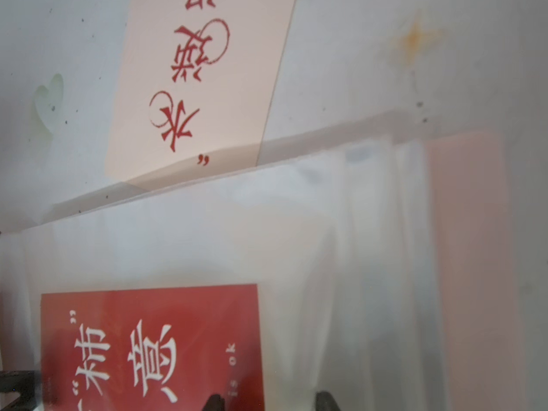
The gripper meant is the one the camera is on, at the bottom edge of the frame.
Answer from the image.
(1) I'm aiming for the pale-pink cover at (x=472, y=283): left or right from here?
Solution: In this image, the pale-pink cover at (x=472, y=283) sits on the gripper's right.
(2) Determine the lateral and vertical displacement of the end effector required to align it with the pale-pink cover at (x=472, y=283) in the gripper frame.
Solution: Aligning the claw with the pale-pink cover at (x=472, y=283) in the gripper's frame takes 61 mm right and 38 mm up.
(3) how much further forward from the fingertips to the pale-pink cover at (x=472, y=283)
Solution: Ignoring sideways offset, the pale-pink cover at (x=472, y=283) is ahead of the fingertips along the tool axis by 11 mm.
